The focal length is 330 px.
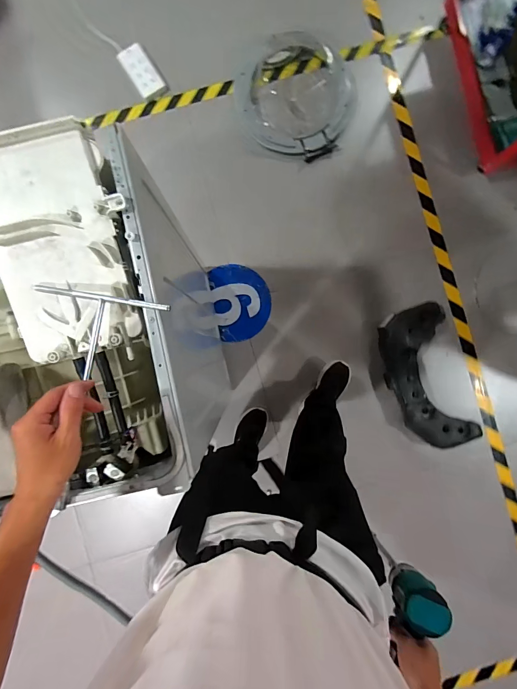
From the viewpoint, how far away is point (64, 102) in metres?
1.188

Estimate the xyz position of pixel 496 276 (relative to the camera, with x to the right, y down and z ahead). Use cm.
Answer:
(92.6, -26.5, 129.3)

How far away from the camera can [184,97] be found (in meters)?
1.239

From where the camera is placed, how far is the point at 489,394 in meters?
1.272

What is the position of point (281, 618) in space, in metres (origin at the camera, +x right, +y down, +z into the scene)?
(0.019, 0.224, 0.271)

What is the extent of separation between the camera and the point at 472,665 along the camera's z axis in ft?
3.972

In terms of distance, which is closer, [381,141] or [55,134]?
[55,134]

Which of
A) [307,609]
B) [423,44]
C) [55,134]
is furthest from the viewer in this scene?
[423,44]

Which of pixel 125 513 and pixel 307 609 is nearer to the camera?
pixel 307 609

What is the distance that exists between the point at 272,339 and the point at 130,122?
3.047ft

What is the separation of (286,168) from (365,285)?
20.56 inches

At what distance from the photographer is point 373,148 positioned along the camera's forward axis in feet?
4.081

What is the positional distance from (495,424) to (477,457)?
0.142 m

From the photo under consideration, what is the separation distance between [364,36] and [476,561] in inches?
79.11

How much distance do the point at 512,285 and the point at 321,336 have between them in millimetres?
768

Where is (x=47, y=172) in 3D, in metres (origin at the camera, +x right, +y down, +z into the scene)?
(-0.278, -0.227, 0.438)

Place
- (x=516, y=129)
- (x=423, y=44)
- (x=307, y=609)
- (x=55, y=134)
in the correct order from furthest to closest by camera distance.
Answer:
(x=423, y=44)
(x=516, y=129)
(x=55, y=134)
(x=307, y=609)

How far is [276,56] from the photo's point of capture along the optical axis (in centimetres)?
119.6

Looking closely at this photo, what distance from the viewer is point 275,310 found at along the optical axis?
1.258 metres

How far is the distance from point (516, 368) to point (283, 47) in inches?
56.03

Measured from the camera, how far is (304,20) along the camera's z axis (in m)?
1.281

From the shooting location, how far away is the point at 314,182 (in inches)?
48.78
